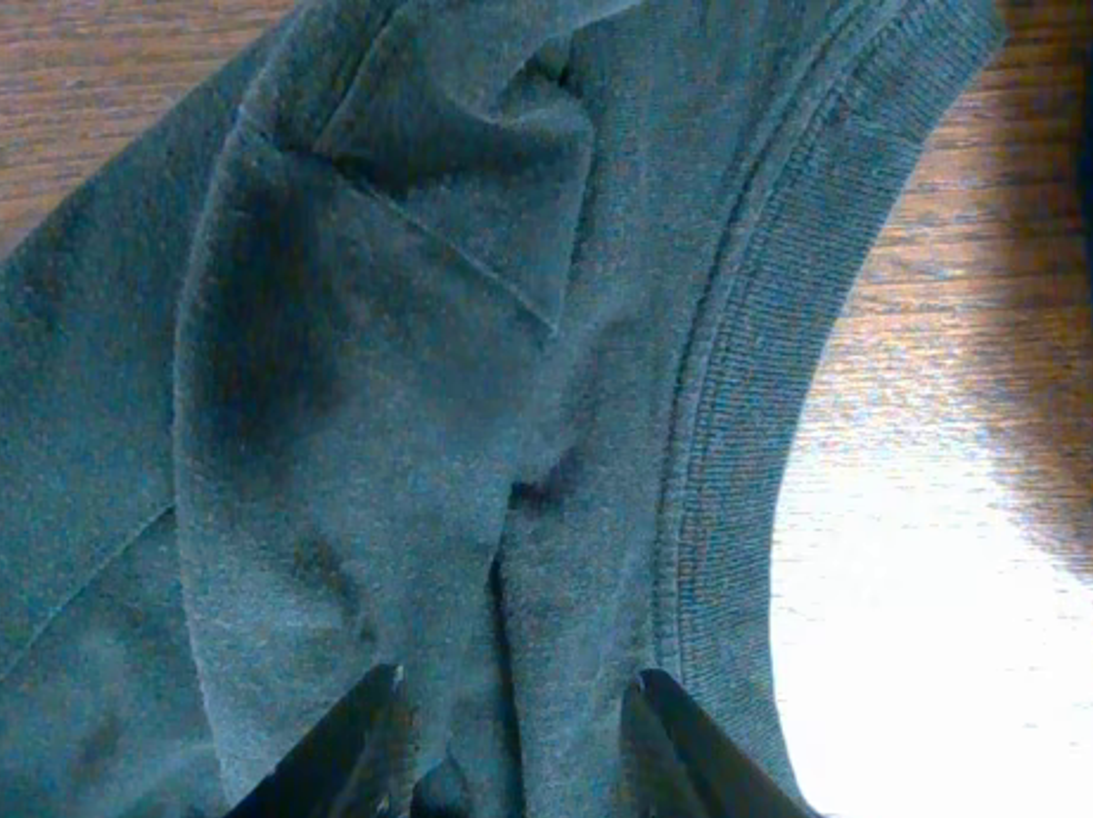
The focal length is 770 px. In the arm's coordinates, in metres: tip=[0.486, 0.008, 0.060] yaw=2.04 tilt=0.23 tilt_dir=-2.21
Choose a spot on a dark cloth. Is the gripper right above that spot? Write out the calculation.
Dark cloth: at (344, 413)
Spot straight below the gripper: (547, 528)
Error right in the image ~ -0.041 m
Error up in the image ~ 0.023 m
Image right, in the arm's axes = (cos(yaw), sin(yaw)) = (cos(2.04), sin(2.04)) = (-0.452, 0.892)
Image up, in the arm's axes = (-sin(yaw), cos(yaw)) = (-0.892, -0.452)
Move = error right * image right + error up * image up = -0.041 * (-0.452, 0.892) + 0.023 * (-0.892, -0.452) = (-0.002, -0.047) m
New position = tip + move = (0.486, 0.008) + (-0.002, -0.047) = (0.484, -0.039) m
Distance to move = sqrt((-0.002)**2 + (-0.047)**2) = 0.047 m
Lined up (within 0.02 m)? 0.047 >= 0.02, so no
